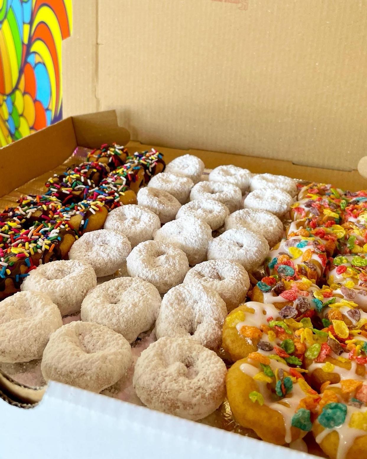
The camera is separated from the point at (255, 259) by 0.484 metres.
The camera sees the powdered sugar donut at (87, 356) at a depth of 0.372 metres.
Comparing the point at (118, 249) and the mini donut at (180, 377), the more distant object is the point at (118, 249).
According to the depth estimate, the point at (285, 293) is 0.429 metres from the camera.
